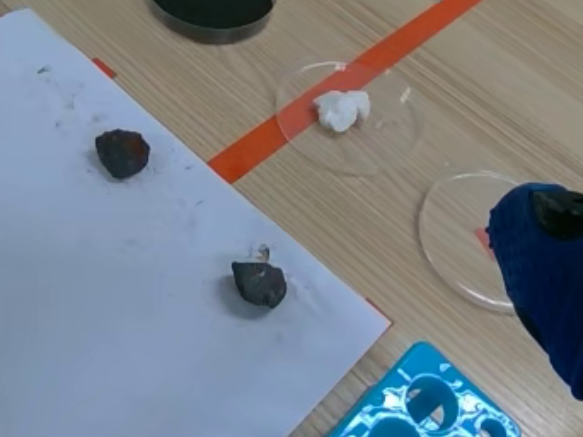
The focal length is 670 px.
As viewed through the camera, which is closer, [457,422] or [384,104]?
[457,422]

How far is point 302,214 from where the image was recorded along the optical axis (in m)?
0.368

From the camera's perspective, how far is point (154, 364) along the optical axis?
0.308 metres

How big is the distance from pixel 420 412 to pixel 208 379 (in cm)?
10.5

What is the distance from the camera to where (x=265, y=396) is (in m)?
0.309

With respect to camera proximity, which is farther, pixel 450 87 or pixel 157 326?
pixel 450 87

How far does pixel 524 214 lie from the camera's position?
0.349 ft

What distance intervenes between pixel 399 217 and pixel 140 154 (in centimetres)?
14.7

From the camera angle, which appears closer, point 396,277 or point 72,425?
point 72,425

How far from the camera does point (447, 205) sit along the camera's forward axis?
388mm

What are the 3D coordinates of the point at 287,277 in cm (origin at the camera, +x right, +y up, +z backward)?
(-0.2, -3.0, -34.4)

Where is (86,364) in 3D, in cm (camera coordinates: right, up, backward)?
(-9.3, -6.6, -30.3)

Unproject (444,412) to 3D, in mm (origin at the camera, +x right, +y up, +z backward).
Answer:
(56, -71, -249)

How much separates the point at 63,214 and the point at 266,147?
119mm

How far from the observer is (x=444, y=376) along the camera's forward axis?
25.1 cm

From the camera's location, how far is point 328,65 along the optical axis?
0.434 metres

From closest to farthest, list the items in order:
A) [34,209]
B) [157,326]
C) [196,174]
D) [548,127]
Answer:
[157,326]
[34,209]
[196,174]
[548,127]

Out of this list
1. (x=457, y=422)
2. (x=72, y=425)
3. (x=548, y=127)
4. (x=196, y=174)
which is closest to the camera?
(x=457, y=422)

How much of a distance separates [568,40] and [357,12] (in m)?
0.164

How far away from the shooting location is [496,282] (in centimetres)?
36.5

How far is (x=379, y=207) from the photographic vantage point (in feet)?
1.245

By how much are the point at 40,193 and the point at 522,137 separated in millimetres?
295

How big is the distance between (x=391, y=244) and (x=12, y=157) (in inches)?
8.25
